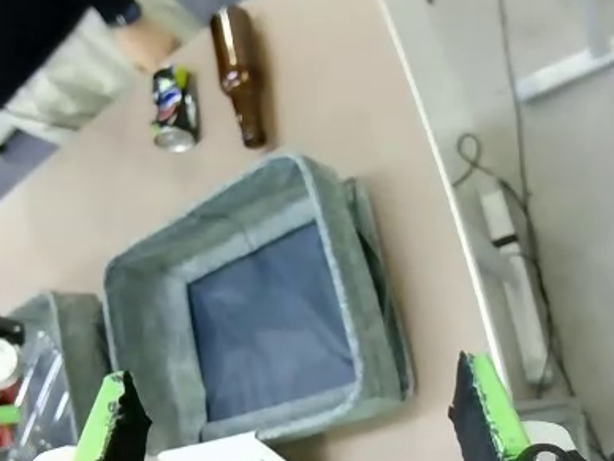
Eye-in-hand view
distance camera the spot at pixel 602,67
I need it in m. 1.26 m.
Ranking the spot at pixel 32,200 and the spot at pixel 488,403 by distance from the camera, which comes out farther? The spot at pixel 32,200.
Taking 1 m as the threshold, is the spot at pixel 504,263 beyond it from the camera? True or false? True.
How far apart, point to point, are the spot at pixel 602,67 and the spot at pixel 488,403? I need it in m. 1.41 m.
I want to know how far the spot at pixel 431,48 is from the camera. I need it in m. 1.57 m.
